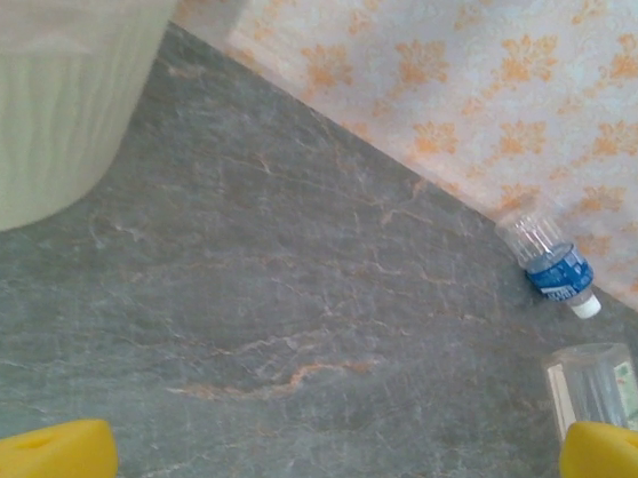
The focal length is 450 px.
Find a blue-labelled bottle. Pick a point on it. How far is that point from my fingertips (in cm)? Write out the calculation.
Where the fingertips would meet: pixel (337, 442), depth ≈ 9.4 cm
Blue-labelled bottle: pixel (549, 256), depth ≈ 53.2 cm
Ahead = object depth - fingertip depth = 53.2 - 9.4 = 43.8 cm
Right of the fingertips ≈ 25.7 cm
Down from the fingertips ≈ -5.7 cm
Total distance = √(ahead² + right² + down²) = √(43.8² + 25.7² + (-5.7)²) = 51.1 cm
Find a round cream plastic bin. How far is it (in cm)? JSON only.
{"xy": [52, 113], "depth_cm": 20.5}
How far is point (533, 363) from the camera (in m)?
0.519
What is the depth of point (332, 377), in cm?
37.4
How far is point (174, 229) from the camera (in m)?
0.346
